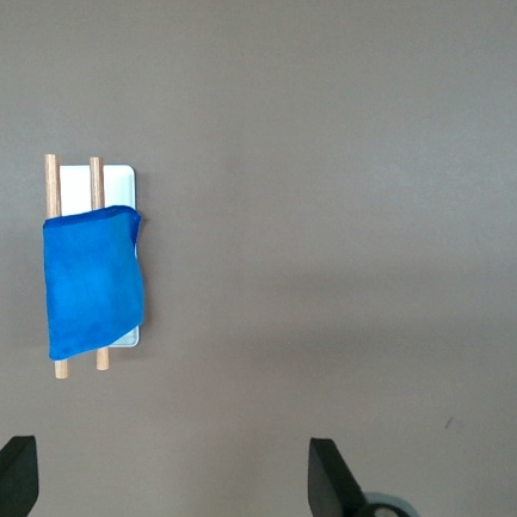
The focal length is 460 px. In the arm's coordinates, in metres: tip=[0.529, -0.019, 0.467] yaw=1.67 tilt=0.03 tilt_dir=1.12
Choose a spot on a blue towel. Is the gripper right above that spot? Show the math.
Blue towel: at (93, 279)
Going straight down, the gripper lands at: (187, 302)
Offset right in the image ~ -0.100 m
Offset up in the image ~ 0.042 m
Image right, in the arm's axes = (cos(yaw), sin(yaw)) = (cos(1.67), sin(1.67)) = (-0.099, 0.995)
Image up, in the arm's axes = (-sin(yaw), cos(yaw)) = (-0.995, -0.099)
Move = offset right * image right + offset up * image up = -0.100 * (-0.099, 0.995) + 0.042 * (-0.995, -0.099) = (-0.032, -0.104) m
New position = tip + move = (0.529, -0.019) + (-0.032, -0.104) = (0.497, -0.123) m
Distance to move = sqrt((-0.032)**2 + (-0.104)**2) = 0.109 m
Lined up (within 0.02 m)? 0.109 >= 0.02, so no
